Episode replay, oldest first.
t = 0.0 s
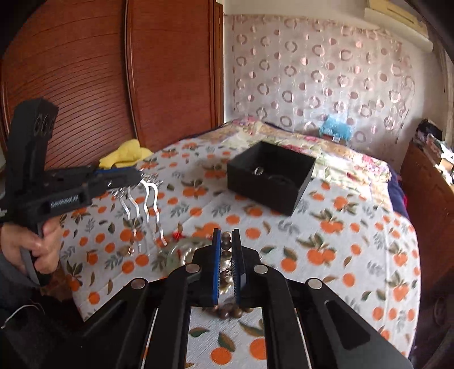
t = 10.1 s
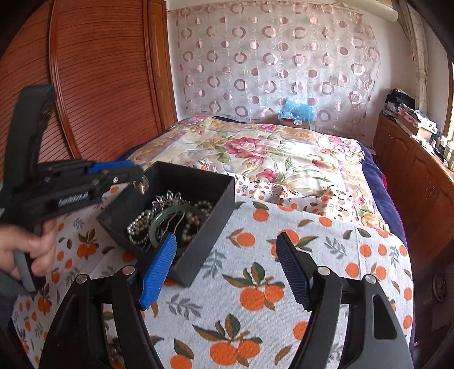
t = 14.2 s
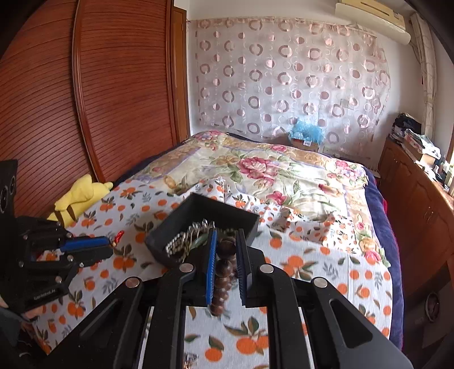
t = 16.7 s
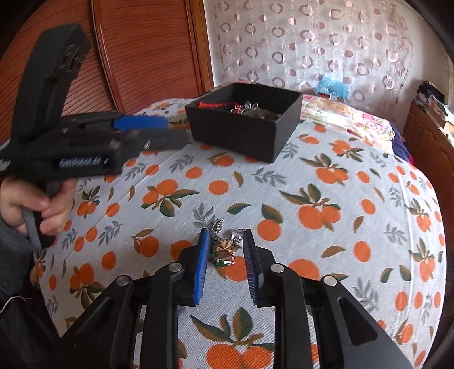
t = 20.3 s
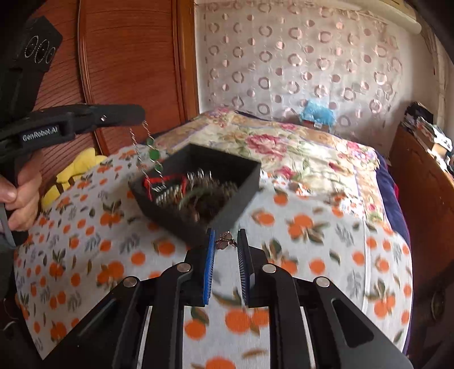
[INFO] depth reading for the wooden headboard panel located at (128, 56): 65cm
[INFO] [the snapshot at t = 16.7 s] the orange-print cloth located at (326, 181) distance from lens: 17cm
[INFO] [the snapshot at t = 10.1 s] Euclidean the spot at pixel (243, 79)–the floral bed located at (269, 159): 128cm
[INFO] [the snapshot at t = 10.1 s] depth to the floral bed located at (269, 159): 88cm
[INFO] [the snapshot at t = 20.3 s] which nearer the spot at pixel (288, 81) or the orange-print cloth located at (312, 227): the orange-print cloth located at (312, 227)
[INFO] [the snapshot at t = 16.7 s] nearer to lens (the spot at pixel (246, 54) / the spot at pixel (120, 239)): the spot at pixel (120, 239)
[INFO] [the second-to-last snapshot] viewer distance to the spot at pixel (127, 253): 14cm
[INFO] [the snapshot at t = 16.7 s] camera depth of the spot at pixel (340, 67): 118cm
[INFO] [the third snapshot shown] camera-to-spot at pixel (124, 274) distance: 23cm
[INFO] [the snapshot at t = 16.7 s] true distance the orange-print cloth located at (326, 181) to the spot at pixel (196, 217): 15cm
